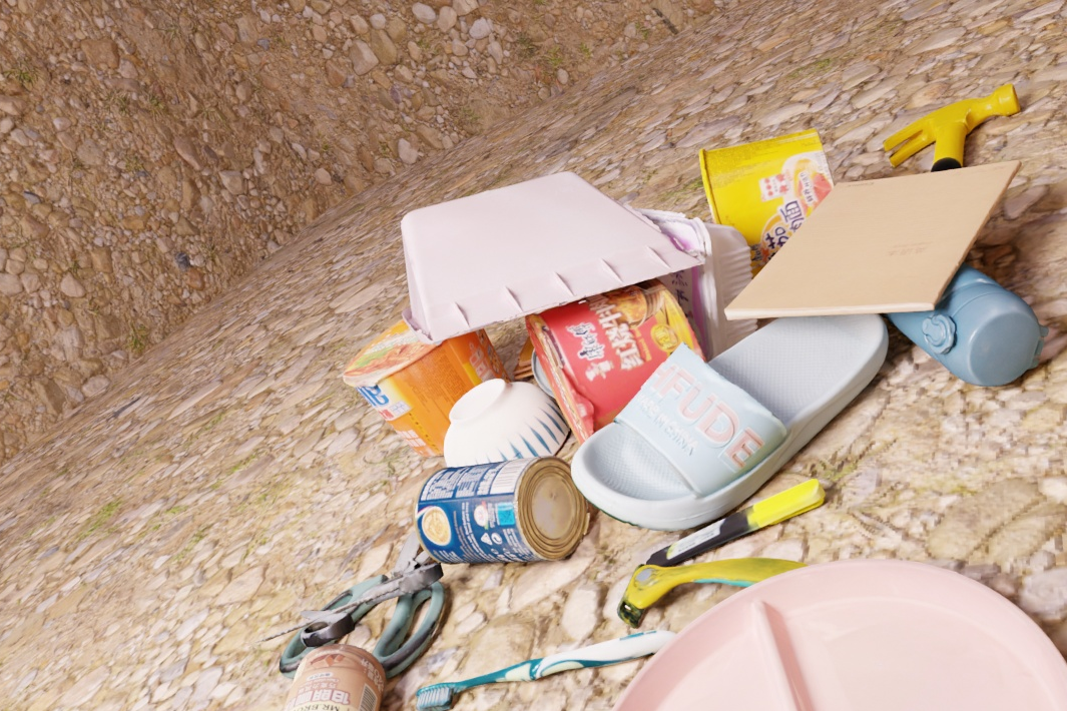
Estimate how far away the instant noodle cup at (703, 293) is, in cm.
80.9
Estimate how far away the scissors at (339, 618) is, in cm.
66.9
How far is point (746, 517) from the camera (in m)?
0.569
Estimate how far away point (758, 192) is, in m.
0.802
